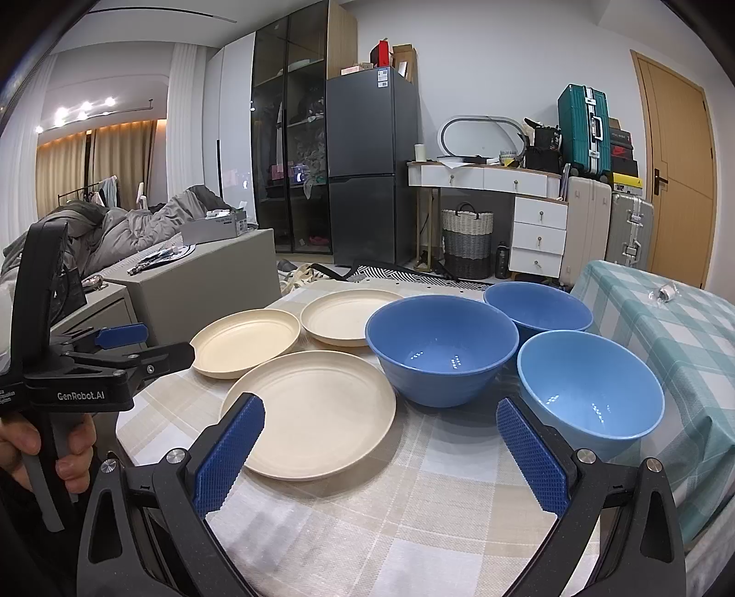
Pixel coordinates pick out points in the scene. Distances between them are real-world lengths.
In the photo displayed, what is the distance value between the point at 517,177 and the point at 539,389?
153.1 cm

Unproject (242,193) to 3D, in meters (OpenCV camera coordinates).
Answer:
(-1.250, -1.121, 2.147)

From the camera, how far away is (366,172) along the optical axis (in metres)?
1.65

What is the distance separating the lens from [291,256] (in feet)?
7.40

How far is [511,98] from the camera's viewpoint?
1424 millimetres

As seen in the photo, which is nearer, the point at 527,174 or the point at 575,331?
the point at 575,331

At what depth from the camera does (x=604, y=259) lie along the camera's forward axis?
1.31 m

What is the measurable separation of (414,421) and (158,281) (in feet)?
1.72

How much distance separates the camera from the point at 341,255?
201.4 centimetres

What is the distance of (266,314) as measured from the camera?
1.628 ft

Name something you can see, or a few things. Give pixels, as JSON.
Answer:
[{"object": "teal checked cloth", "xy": [679, 331]}]

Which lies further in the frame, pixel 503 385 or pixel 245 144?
pixel 245 144

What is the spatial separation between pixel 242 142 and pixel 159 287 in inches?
88.52

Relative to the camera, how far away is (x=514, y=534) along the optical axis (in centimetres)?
15.7

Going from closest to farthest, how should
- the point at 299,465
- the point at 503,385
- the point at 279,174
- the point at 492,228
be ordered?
the point at 299,465, the point at 503,385, the point at 492,228, the point at 279,174

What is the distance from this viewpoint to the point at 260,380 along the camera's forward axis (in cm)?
33.3

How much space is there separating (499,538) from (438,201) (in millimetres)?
2076

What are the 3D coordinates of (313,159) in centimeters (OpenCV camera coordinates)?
(-51.5, -119.7, 185.0)
